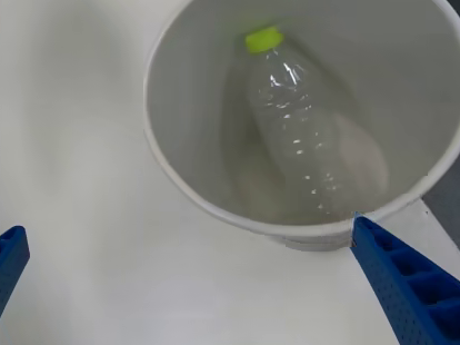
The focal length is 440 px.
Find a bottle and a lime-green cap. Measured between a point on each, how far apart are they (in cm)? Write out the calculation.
Bottle: at (297, 112), depth ≈ 37.1 cm
Lime-green cap: at (266, 39), depth ≈ 36.7 cm
Difference in the image plane ≈ 6.7 cm
Depth difference = 37.1 - 36.7 = 0.4 cm
Straight-line distance = √(difference in the image plane² + depth difference²) = √(6.7² + 0.4²) = 6.7 cm
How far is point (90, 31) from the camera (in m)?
0.678
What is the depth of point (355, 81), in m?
0.427
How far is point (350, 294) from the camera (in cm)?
41.8
